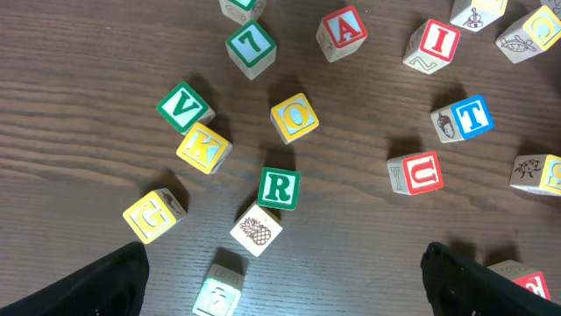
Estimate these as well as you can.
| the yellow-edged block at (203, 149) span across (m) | 0.033 |
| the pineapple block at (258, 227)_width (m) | 0.030 |
